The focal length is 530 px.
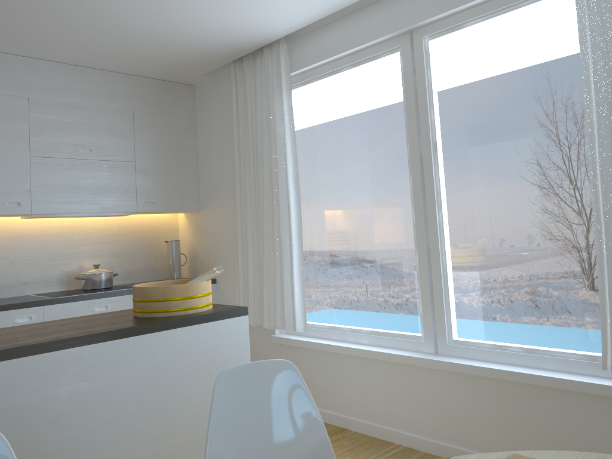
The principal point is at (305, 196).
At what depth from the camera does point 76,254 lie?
4.35 metres

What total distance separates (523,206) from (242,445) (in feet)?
6.17

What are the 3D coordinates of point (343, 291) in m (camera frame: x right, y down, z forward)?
(0.26, 0.66, 3.62)

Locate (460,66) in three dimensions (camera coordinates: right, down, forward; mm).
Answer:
(871, -730, 2982)

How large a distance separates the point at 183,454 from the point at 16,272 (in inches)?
98.7

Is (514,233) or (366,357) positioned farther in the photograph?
(366,357)

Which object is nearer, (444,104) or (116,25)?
(444,104)

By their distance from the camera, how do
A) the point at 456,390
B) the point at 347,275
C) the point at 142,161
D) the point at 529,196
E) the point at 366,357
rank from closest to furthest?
the point at 529,196 → the point at 456,390 → the point at 366,357 → the point at 347,275 → the point at 142,161

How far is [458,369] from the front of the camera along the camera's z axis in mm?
2824

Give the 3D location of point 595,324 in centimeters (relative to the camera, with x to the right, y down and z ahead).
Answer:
(135, 60, 247)

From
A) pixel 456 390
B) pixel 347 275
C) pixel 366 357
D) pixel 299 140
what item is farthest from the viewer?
pixel 299 140

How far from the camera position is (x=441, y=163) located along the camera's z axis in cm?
307

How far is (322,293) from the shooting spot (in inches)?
148

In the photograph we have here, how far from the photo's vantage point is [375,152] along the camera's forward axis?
3.42 m

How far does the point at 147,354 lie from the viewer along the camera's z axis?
219 cm

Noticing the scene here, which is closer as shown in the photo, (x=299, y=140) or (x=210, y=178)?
(x=299, y=140)

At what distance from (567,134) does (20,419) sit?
2.61 m

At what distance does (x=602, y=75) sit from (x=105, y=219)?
3.83 m

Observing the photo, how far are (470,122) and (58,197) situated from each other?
2947mm

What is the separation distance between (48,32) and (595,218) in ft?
11.1

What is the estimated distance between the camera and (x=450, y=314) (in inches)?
118

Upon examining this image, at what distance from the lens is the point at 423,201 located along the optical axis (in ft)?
10.3

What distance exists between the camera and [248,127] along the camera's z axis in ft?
13.5
